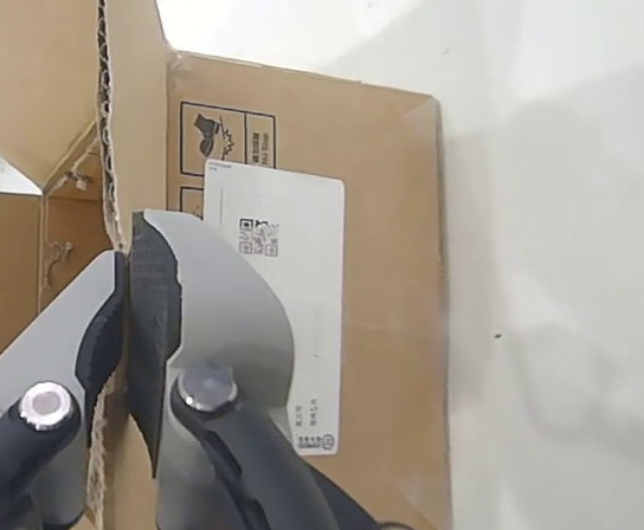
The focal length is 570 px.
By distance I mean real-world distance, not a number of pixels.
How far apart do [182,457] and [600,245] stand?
0.222 metres

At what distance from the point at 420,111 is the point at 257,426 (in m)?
0.257

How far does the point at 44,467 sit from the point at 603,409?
238 mm

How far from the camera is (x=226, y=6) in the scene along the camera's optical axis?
53.2 cm

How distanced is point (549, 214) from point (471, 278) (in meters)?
0.047

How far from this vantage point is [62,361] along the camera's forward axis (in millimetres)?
87

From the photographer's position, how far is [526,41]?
28.8cm

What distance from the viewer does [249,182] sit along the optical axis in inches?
9.44

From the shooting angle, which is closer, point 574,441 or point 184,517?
point 184,517

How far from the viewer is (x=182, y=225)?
0.356 feet

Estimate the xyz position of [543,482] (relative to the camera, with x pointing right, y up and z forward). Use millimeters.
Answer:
(92, -92, 277)

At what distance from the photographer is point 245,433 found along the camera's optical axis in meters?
0.080

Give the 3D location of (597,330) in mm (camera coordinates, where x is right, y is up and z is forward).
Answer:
(105, -26, 262)

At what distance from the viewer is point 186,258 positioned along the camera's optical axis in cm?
9.9

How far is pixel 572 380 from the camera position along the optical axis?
269 millimetres

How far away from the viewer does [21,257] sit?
16.06 inches

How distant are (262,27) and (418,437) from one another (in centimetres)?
34.6

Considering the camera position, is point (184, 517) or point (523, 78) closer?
point (184, 517)

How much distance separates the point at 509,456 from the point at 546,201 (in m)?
0.115

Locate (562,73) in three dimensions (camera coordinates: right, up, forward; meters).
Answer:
(0.099, 0.082, 0.275)
